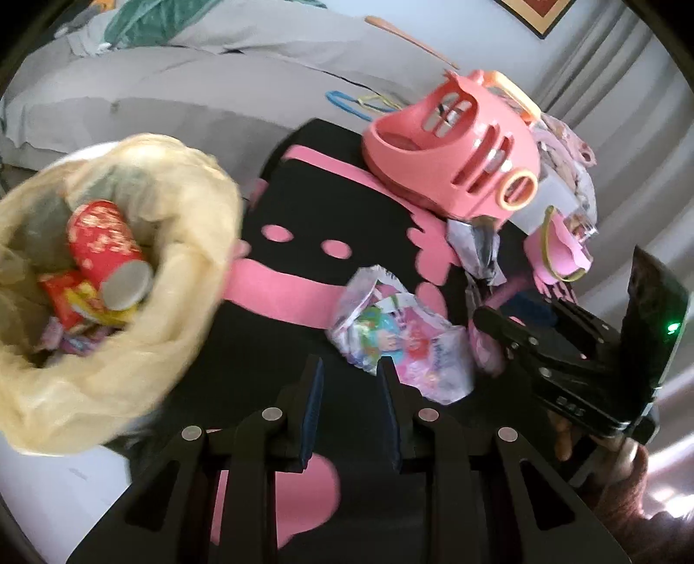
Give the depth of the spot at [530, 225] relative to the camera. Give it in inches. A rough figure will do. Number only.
22
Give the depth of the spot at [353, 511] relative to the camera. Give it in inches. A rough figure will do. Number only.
4
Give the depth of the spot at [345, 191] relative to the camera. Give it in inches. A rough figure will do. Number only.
9
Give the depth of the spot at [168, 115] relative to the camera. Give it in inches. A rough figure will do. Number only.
16
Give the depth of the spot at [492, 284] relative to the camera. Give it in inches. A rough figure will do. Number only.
10
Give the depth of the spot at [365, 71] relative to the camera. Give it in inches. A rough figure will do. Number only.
30
